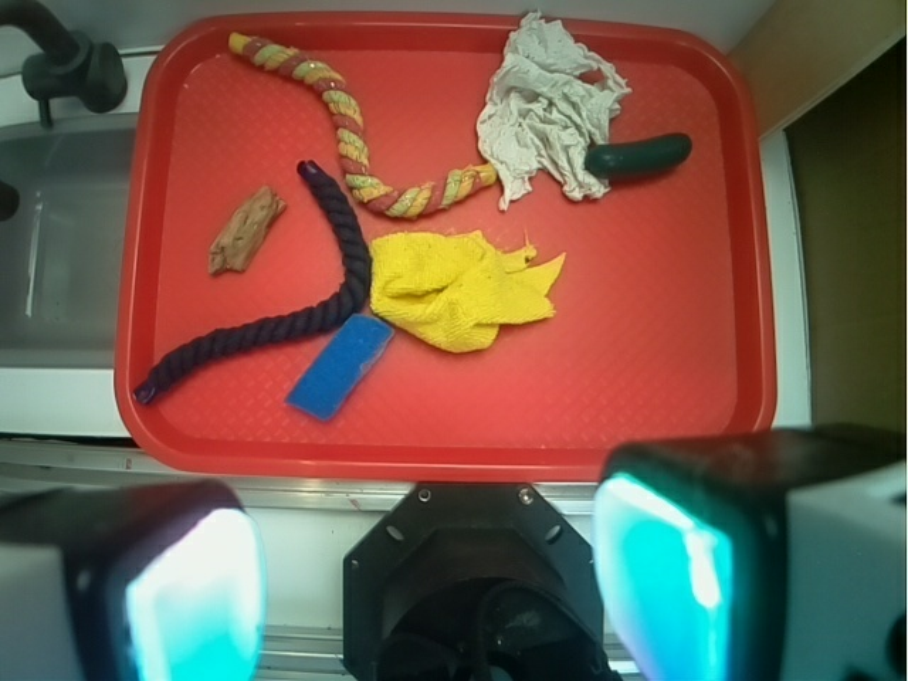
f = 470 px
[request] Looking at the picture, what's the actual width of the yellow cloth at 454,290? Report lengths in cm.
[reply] It's about 7.5 cm across.
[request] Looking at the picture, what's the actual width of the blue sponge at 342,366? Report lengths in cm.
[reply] It's about 2.9 cm across.
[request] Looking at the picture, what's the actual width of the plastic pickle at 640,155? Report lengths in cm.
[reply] It's about 2.3 cm across.
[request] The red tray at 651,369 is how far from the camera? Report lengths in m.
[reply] That's 0.302 m.
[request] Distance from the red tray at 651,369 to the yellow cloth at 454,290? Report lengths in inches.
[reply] Somewhere around 5.5 in.
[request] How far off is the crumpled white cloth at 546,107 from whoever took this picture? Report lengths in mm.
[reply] Looks like 306 mm.
